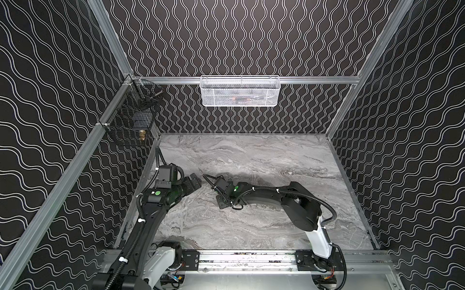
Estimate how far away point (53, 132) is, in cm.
108.0
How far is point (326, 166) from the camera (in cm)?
106.3
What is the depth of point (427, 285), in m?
0.611
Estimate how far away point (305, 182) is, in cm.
99.7
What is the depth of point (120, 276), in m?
0.387
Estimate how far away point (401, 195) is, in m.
0.703
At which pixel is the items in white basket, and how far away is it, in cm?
(232, 98), 97.5 cm
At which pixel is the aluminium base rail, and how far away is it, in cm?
(373, 263), 76.9 cm
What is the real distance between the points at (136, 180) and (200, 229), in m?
0.477
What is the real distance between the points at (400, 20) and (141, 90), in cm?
122.6
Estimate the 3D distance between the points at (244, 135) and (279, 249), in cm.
70.0
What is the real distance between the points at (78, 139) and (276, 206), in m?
0.708
